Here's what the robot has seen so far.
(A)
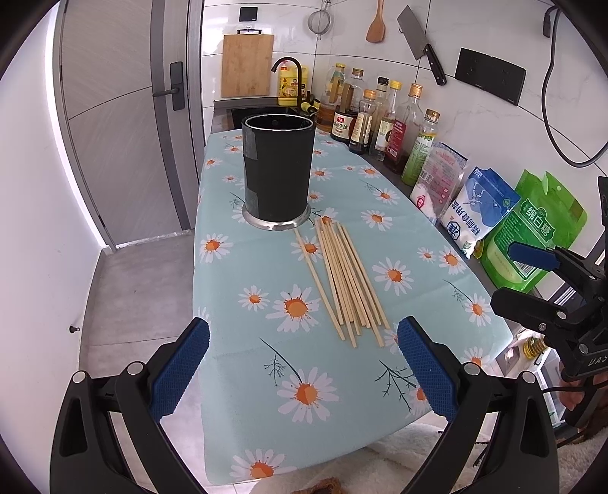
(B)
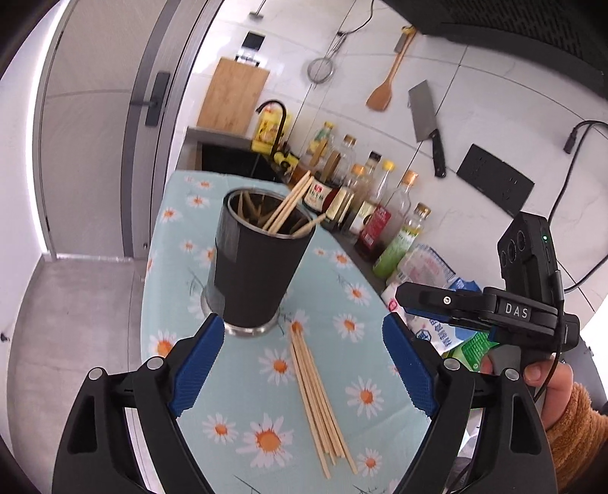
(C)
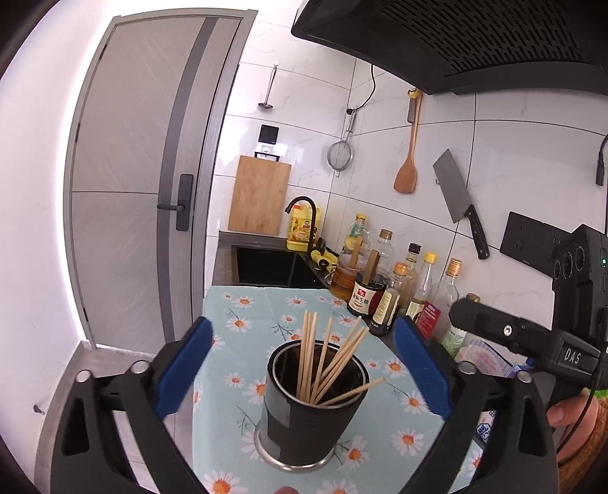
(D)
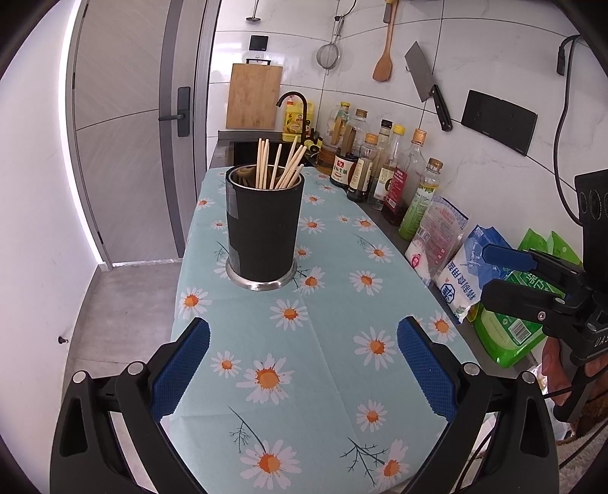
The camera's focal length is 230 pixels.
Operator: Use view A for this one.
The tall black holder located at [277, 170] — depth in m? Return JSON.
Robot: {"answer_m": 0.308}
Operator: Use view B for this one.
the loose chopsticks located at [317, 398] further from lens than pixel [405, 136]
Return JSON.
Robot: {"answer": false}
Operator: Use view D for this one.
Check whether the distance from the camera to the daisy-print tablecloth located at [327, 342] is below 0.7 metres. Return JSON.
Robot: {"answer": true}
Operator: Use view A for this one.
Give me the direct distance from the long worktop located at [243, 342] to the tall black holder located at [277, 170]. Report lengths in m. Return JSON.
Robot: {"answer_m": 0.224}
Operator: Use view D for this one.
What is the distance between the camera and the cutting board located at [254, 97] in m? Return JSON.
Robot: {"answer_m": 0.973}
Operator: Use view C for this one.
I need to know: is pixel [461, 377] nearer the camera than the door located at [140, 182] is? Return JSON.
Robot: {"answer": true}
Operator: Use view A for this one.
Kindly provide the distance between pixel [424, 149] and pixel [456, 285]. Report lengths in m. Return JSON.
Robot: {"answer_m": 0.333}
